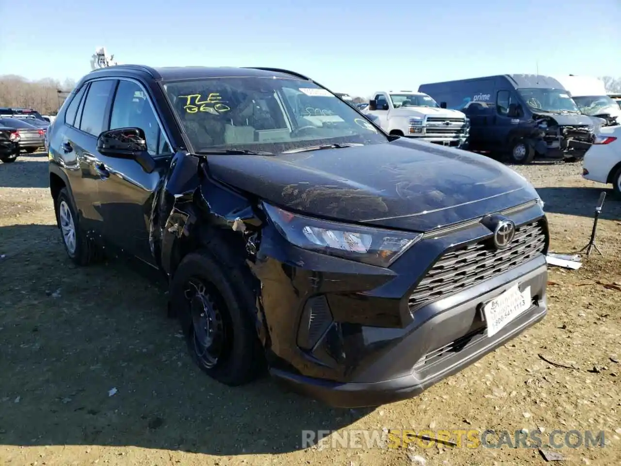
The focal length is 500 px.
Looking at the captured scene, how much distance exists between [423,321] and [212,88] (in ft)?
7.34

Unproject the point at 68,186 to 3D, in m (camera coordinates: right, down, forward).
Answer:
(-2.28, -0.44, 4.68)

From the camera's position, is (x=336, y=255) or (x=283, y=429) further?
(x=283, y=429)

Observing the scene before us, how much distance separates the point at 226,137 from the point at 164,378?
1.56 meters

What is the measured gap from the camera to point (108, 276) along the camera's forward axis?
488 cm

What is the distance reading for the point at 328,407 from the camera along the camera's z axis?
9.18ft

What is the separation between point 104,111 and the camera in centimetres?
410

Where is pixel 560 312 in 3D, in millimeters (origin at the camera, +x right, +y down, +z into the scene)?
(1945, 618, 3887)

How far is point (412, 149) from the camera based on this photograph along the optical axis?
133 inches

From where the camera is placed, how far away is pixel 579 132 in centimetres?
1312

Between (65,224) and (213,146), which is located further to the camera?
(65,224)

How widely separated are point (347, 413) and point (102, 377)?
1552 mm

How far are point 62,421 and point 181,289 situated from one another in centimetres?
94

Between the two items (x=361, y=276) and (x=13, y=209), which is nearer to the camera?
(x=361, y=276)

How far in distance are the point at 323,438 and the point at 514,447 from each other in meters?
0.95

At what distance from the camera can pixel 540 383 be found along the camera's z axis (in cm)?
297

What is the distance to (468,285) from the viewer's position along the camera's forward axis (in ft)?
7.86

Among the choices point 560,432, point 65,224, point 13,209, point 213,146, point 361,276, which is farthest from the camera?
point 13,209

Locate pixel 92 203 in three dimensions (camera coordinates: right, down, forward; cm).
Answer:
(-183, -25, 418)

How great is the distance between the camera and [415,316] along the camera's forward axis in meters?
2.17

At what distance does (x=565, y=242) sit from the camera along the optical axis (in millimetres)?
5605

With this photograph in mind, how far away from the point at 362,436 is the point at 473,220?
123cm

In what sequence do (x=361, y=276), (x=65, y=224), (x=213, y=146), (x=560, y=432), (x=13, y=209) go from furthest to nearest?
(x=13, y=209), (x=65, y=224), (x=213, y=146), (x=560, y=432), (x=361, y=276)
